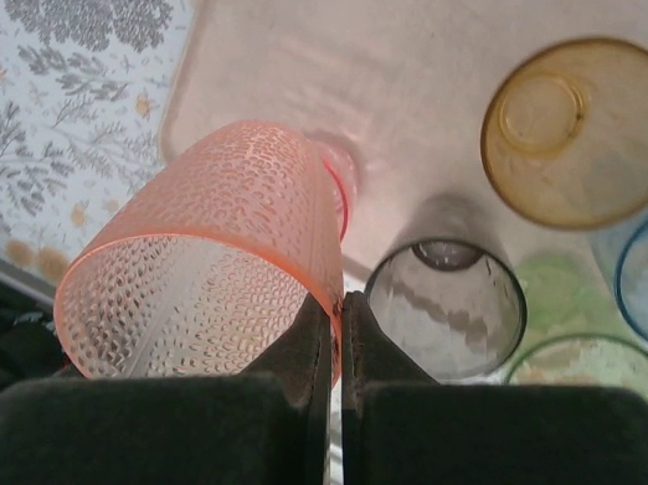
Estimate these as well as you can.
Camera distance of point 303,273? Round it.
0.12 m
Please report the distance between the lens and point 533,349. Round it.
0.24 m
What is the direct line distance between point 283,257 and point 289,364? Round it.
0.04 m
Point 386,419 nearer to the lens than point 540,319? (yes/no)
yes
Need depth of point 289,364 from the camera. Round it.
0.09 m
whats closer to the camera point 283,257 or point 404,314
point 283,257
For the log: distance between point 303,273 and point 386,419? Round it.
0.08 m
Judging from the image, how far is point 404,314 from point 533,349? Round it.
0.07 m
